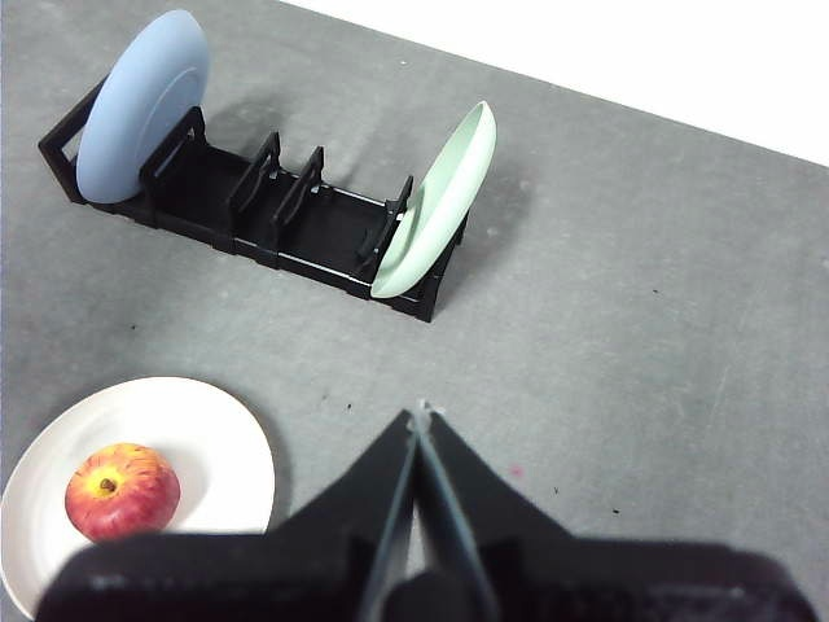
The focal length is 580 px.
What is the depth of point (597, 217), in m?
0.681
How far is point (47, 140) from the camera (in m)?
0.559
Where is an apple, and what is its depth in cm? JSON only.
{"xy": [122, 493], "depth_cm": 41.2}
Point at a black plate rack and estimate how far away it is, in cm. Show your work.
Pixel: (257, 210)
Edges: (229, 253), (268, 136)
Size in pixels = √((268 - 229)² + (253 - 136)²) = 123 px
Real size ≈ 13.0 cm
Depth = focal length · real size / size in pixels = 580 · 13.0 / 123 = 61.3 cm
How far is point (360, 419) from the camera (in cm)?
52.7
